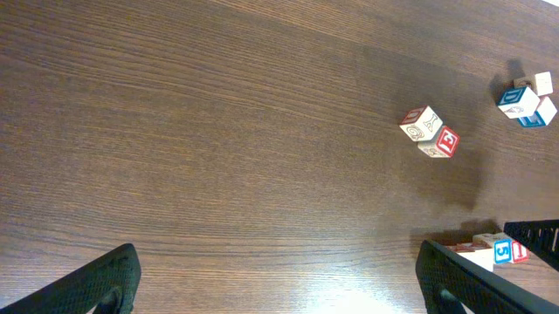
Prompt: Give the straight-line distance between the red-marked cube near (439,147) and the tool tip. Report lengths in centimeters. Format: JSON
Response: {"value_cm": 32.0}

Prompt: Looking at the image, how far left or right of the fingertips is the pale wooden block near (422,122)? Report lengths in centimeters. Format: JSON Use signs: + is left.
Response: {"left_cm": -16.8}

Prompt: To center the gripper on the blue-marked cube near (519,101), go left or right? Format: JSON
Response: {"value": "right"}

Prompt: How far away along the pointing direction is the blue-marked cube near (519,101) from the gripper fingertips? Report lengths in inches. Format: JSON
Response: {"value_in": 12.1}

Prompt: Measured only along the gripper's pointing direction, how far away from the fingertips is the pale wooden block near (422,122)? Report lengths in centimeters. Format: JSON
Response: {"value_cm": 25.0}

